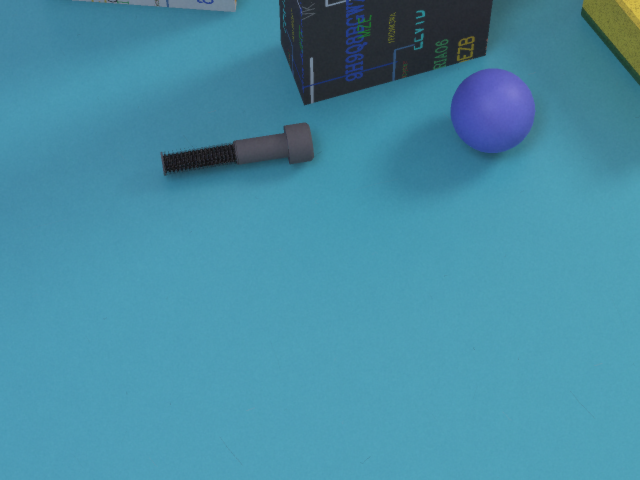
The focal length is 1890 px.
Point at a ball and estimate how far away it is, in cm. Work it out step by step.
Position in the image: (492, 110)
Edges: (463, 81), (522, 140)
Size in pixels = √((522 - 463)² + (140 - 81)²) = 83 px
True size ≈ 3.9 cm
Distance from the camera = focal length × true size / size in pixels = 1890 × 3.9 / 83 = 88.8 cm
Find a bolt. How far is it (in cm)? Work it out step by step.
Position in the image: (248, 150)
Edges: (162, 163), (311, 141)
Size in pixels = √((311 - 162)² + (163 - 141)²) = 151 px
True size ≈ 7.1 cm
Distance from the camera = focal length × true size / size in pixels = 1890 × 7.1 / 151 = 88.9 cm
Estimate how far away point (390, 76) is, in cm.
91.7
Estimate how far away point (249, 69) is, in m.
0.926
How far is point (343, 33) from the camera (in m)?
0.871
